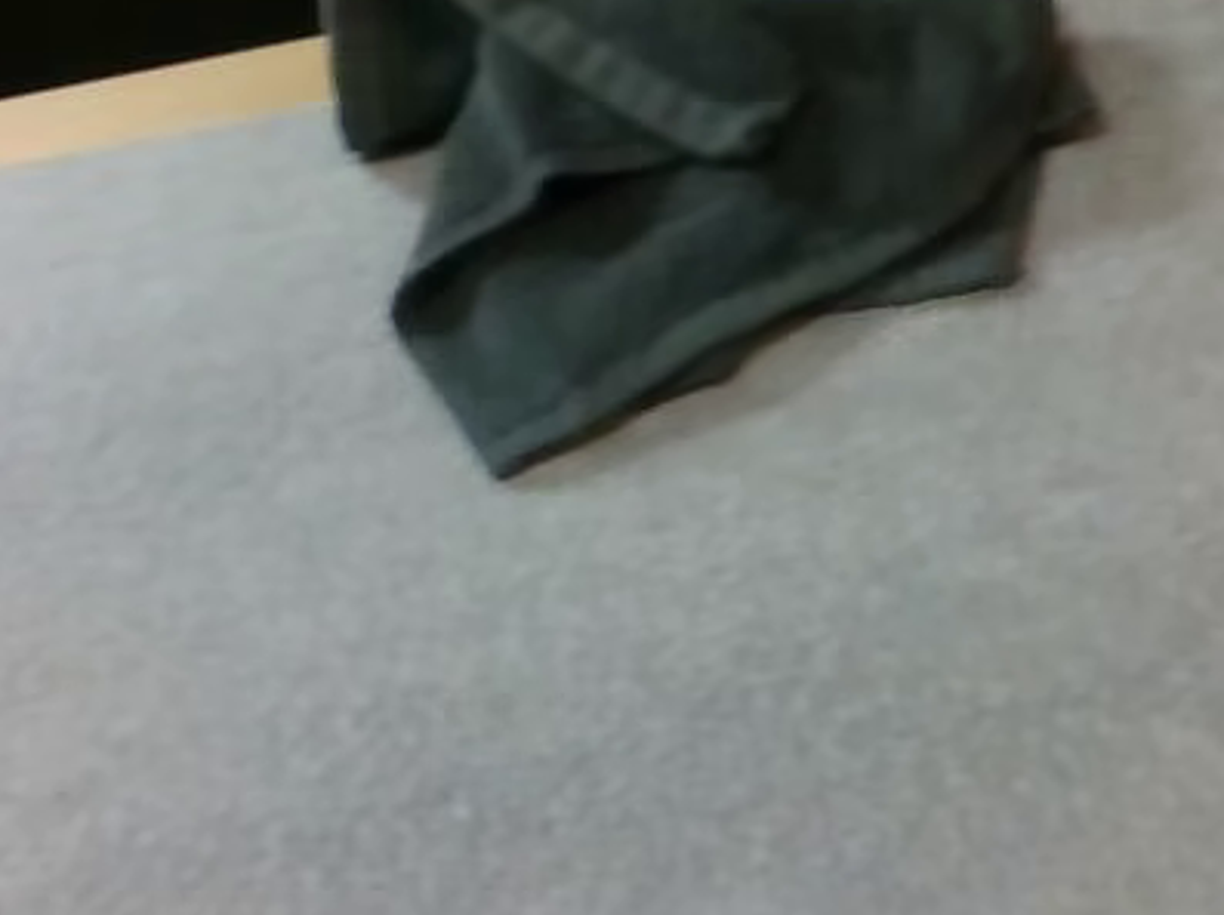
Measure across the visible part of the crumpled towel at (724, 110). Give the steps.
Actual span ≈ 19.7 cm
Edges: (433, 190), (1054, 21)
Apparent span = √((1054 - 433)² + (190 - 21)²) = 644 px
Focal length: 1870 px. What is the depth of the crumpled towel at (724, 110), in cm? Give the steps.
Distance = focal length · actual span / apparent span = 1870 · 19.7 / 644 = 57.2 cm
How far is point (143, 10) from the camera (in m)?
1.059
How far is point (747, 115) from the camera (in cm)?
55.8
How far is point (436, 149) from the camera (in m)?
0.641
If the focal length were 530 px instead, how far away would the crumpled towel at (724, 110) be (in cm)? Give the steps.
Distance = focal length · actual span / apparent span = 530 · 19.7 / 644 = 16.2 cm
